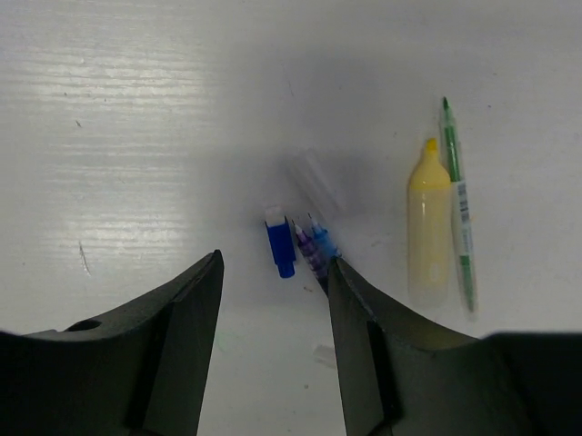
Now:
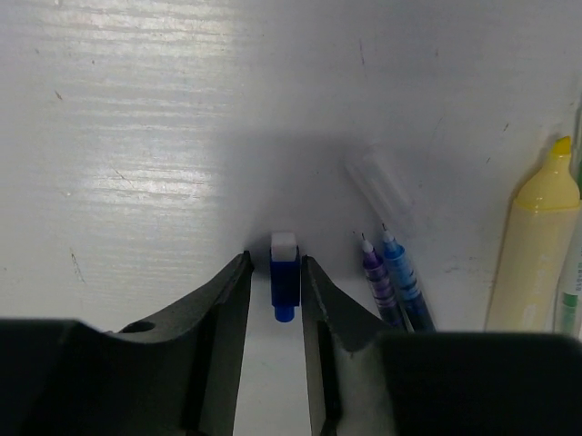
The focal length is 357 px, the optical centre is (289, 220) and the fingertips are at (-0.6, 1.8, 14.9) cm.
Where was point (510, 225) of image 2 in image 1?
[410, 204]
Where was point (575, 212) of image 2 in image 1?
[449, 188]
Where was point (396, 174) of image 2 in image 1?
[320, 172]
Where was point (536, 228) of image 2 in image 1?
[426, 203]
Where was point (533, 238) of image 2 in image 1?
[426, 211]
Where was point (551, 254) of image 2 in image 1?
[440, 223]
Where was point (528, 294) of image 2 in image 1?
[431, 256]
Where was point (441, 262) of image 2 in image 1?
[366, 238]
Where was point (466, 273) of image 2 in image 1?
[386, 246]
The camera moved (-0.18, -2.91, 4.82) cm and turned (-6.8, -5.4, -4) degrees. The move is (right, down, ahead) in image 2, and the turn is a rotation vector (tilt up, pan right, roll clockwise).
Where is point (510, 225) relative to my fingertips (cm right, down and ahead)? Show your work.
In image 1: (410, 204)
Lens distortion: small
Without the rotation = (410, 204) rotated by (6.8, 5.4, 4) degrees = (453, 170)
Shift in x = 453 - 510 = -57 px
Pixels from centre = 453 - 289 = 164 px
Depth = (focal length * move right - pixels from centre * move ahead) / shift = (357 * (-0.18) - 164 * 4.82) / (-57) = (-64.26 - 790.48) / (-57) = -854.74 / (-57) = 15.0 cm
Right of the camera = (x - centre x) * depth / focal length = (510 - 289) * 15.0 / 357 = 9.3 cm
Down from the camera = (y - centre y) * depth / focal length = (225 - 220) * 15.0 / 357 = 0.2 cm
Offset = (right, down, depth) - fingertips = (9.3, 0.2, 15.0) - (-0.6, 1.8, 14.9) = (9.9, -1.6, 0.1) cm
Between the fingers? no
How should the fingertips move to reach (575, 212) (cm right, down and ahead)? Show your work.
In image 1: (449, 188)
Lens distortion: small
Without the rotation = (449, 188) rotated by (6.8, 5.4, 4) degrees = (498, 155)
Shift in x = 498 - 575 = -77 px
Pixels from centre = 498 - 289 = 209 px
Depth = (focal length * move right - pixels from centre * move ahead) / shift = (357 * (-0.18) - 209 * 4.82) / (-77) = (-64.26 - 1007.38) / (-77) = -1071.64 / (-77) = 13.9 cm
Right of the camera: about 11.3 cm
Down from the camera: about -0.3 cm
Offset = (right, down, depth) - fingertips = (11.3, -0.3, 13.9) - (-0.6, 1.8, 14.9) = (11.9, -2.1, -1.0) cm
Between the fingers? no
